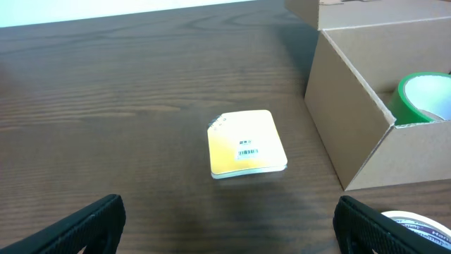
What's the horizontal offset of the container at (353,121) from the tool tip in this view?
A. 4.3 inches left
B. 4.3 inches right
B.
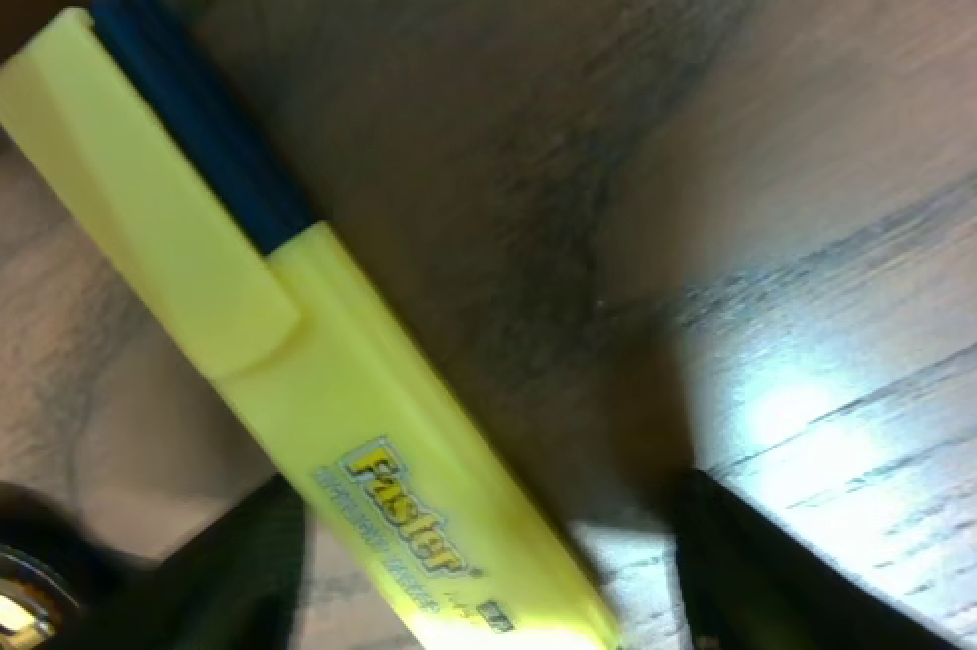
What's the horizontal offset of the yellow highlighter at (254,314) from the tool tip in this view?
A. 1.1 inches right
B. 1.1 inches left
B.
